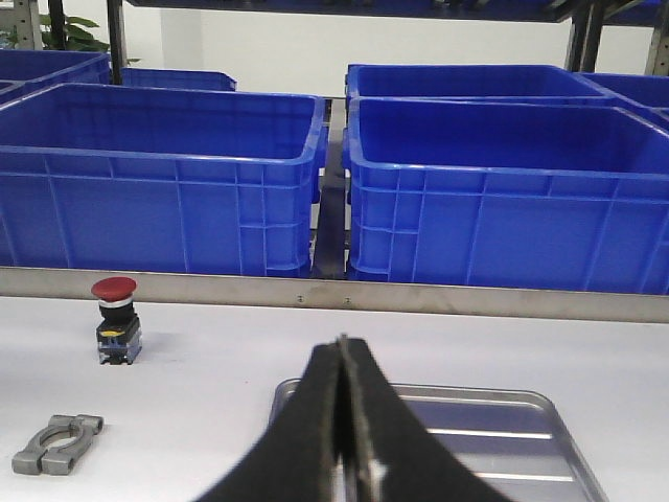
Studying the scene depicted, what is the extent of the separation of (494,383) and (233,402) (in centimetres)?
23.7

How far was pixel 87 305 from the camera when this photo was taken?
0.59 m

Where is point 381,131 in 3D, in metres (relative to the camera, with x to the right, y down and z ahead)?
(0.079, -0.172, 0.824)

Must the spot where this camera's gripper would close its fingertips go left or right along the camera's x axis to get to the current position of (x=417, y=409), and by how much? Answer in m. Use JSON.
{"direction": "right", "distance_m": 0.070}

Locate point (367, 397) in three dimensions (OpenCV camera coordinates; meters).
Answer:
(0.006, 0.027, 0.087)

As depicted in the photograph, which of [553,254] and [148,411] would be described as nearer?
[148,411]

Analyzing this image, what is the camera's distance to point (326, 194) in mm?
822

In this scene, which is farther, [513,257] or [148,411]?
[513,257]

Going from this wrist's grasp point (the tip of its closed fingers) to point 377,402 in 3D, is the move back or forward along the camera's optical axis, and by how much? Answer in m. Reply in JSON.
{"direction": "back", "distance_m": 0.031}

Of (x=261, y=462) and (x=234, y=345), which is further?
(x=234, y=345)

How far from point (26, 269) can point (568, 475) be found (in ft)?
1.93

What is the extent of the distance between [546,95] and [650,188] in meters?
0.56

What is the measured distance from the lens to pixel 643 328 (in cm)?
58.5

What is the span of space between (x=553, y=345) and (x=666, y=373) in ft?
0.34

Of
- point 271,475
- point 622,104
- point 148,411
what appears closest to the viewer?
point 271,475

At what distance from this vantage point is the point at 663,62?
149.4cm

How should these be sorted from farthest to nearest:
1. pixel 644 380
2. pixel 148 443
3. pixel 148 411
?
pixel 644 380, pixel 148 411, pixel 148 443

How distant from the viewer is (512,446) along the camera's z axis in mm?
397

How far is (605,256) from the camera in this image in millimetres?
578

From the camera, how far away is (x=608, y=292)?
59.6 centimetres

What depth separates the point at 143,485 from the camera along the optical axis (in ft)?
1.16

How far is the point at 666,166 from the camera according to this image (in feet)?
2.18

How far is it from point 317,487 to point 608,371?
524 millimetres

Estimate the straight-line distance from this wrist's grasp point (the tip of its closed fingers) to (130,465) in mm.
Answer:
319

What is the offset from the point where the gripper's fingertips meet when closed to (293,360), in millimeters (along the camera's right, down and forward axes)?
(-40, 86, 386)

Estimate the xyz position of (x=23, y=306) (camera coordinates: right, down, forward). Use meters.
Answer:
(-0.347, 0.077, 0.586)

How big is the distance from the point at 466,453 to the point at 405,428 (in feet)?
1.15
